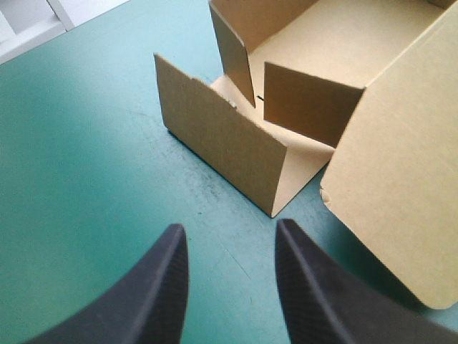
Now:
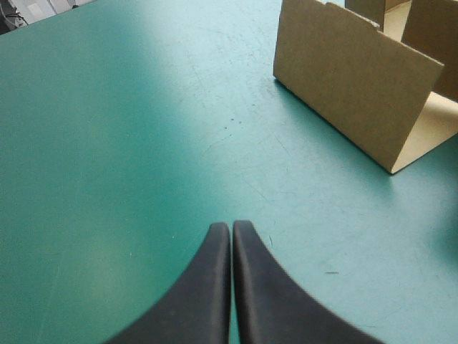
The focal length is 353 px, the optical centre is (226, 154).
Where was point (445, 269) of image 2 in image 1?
out of view
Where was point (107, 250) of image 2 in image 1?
out of view
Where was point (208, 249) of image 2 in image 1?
on the gripper
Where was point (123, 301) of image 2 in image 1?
out of view
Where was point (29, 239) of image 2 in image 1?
out of view
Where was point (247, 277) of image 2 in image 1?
on the gripper
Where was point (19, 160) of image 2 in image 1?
out of view
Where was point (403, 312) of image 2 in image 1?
out of view
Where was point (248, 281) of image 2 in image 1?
on the gripper
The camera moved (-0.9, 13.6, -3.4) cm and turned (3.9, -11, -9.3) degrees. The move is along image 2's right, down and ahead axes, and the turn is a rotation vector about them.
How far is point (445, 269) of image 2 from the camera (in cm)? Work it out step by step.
In image 1: out of view, so can't triangulate
Depth by eye ≈ 28.9 cm
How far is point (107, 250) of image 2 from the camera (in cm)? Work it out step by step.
In image 1: out of view, so can't triangulate
Depth by eye ≈ 34.2 cm
